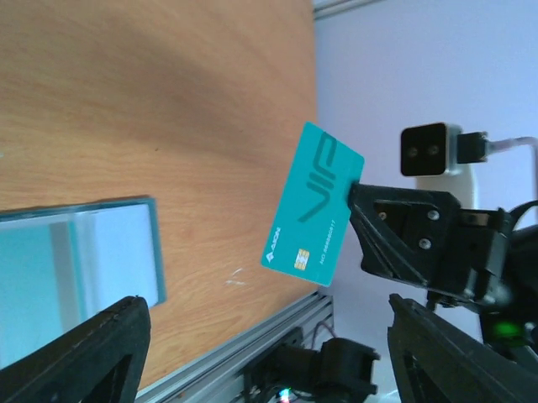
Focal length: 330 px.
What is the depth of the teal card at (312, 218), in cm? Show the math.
True size: about 8.4 cm
Edge pixels: (294, 275), (338, 141)
Size in the image = sqrt((338 - 294)^2 + (275 - 141)^2) = 141 px
Depth = focal length * true size / size in the image = 330 * 8.4 / 141 = 19.7 cm
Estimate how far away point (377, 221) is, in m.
0.207
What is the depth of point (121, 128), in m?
0.296
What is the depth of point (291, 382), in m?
0.488
